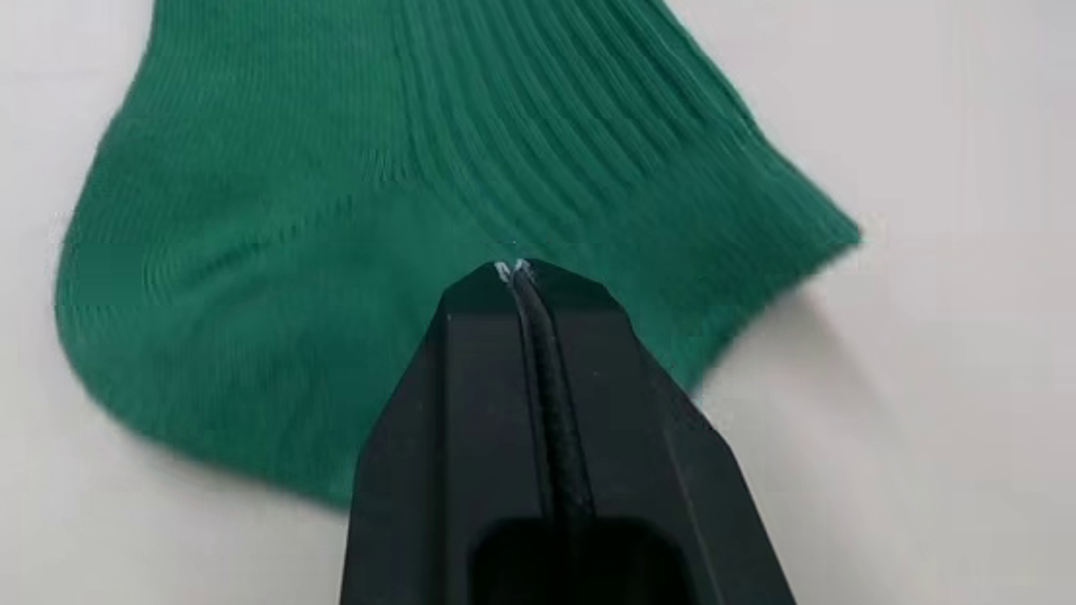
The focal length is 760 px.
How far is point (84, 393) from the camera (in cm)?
9.3
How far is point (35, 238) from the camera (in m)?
0.10
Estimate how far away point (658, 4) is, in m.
0.12
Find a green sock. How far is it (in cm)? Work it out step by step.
Location: (417, 76)
Endpoints: (111, 123), (753, 123)
Span in the image = 753 - 111 = 642 px
Real span ≈ 9.2 cm
Depth = focal length × real span / span in the image = 760 × 9.2 / 642 = 10.9 cm
